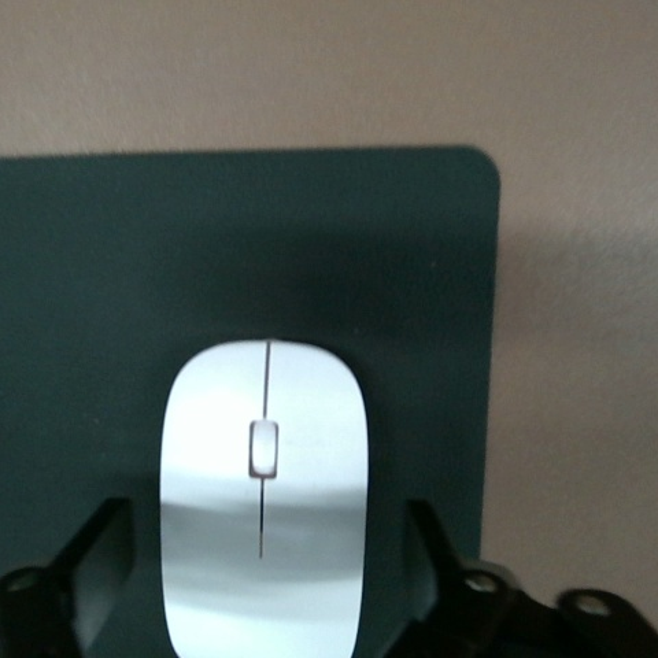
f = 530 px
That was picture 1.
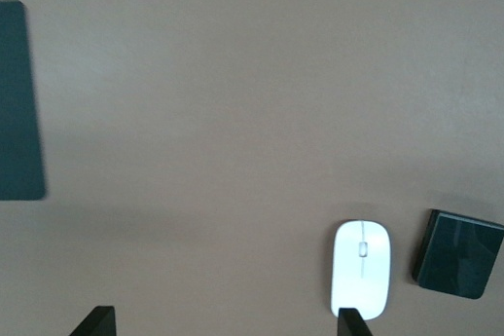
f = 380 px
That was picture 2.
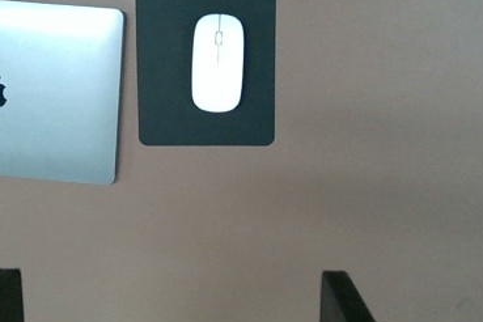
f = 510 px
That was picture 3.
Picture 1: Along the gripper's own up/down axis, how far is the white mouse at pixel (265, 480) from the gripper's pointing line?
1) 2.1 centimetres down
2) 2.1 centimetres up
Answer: 2)
